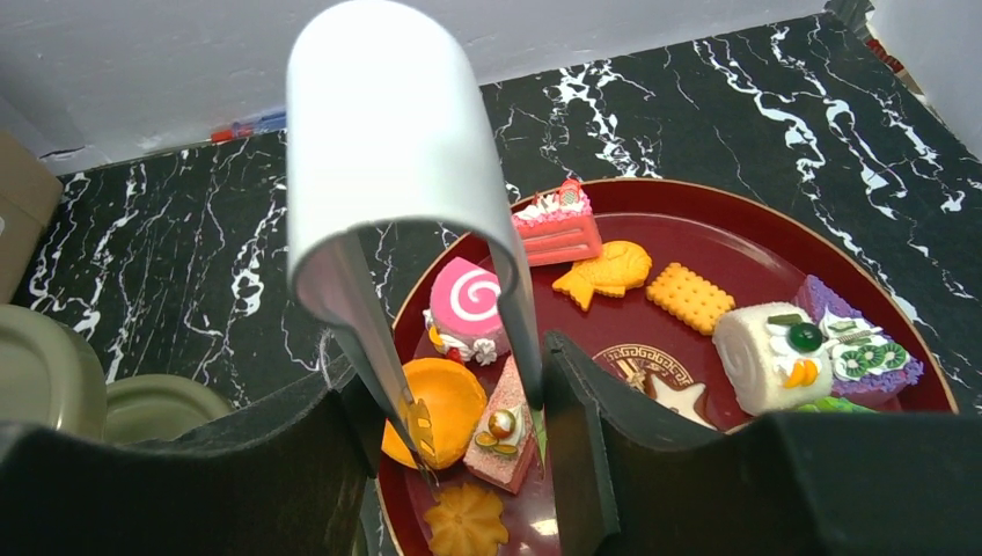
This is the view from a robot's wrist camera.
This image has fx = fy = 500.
which is closer to the gripper's fingertips, the orange pastry seen at 461,518 or the pink toy pastry seen at 554,222? give the object's name.
Answer: orange pastry
Taking the orange pastry seen at 461,518 as the fixed target, in which direction, right or left, must the dark-red plate seen at 697,226 travel within the frame?
Answer: left
For reaching the dark-red plate seen at 697,226, does the orange pastry seen at 461,518 go up or down in the picture?
Answer: up
